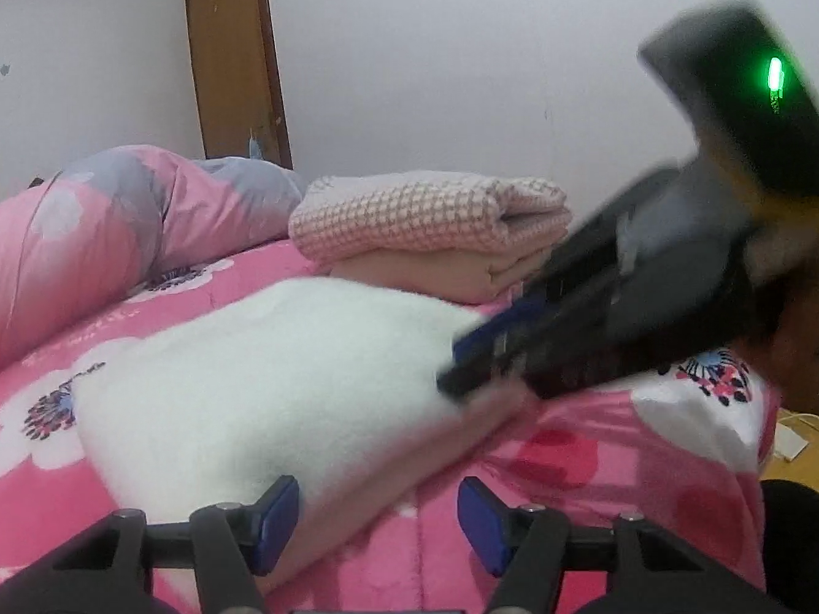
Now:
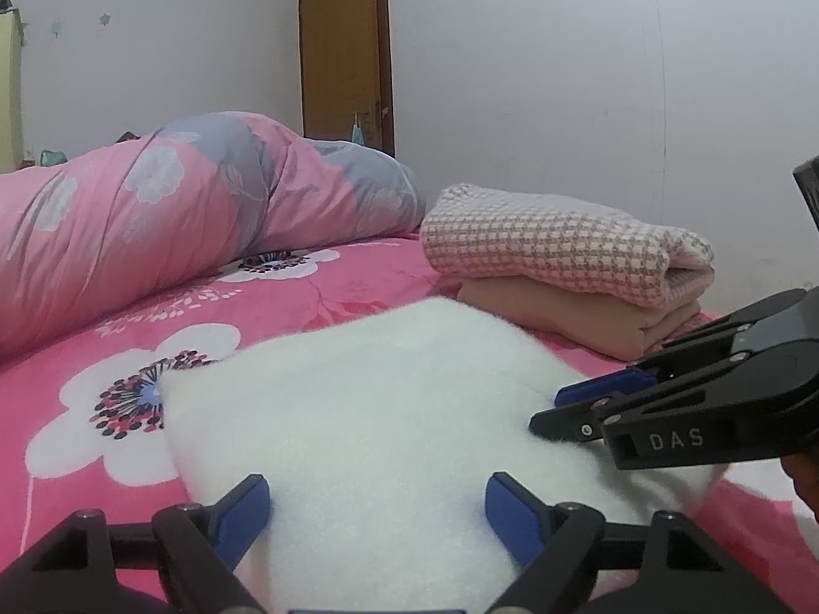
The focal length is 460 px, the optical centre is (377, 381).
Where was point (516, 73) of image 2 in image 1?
[397, 65]
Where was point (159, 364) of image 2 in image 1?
[74, 378]
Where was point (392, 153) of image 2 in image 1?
[284, 161]
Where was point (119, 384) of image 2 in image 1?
[43, 399]
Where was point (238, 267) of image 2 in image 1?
[144, 288]
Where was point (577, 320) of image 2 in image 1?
[430, 276]
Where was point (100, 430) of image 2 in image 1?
[29, 436]
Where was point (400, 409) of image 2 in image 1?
[223, 355]
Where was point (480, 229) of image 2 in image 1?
[333, 213]
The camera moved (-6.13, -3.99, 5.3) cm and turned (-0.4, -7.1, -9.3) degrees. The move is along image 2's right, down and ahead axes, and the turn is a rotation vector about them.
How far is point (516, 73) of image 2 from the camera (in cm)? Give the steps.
Match in image 1: (397, 65)
Lens distortion: too large to triangulate
Estimated depth ≈ 127.2 cm
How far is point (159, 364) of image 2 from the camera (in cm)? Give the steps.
Match in image 1: (74, 378)
Lens distortion: too large to triangulate
Estimated depth ≈ 41.6 cm
